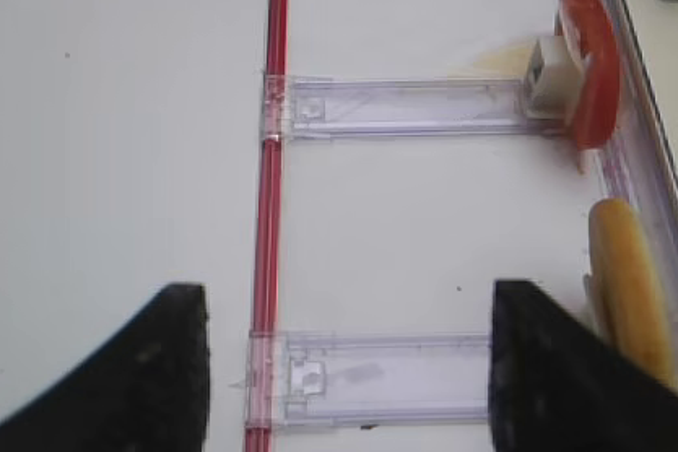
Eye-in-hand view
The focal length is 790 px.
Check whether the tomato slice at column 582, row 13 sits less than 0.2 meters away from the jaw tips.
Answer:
No.
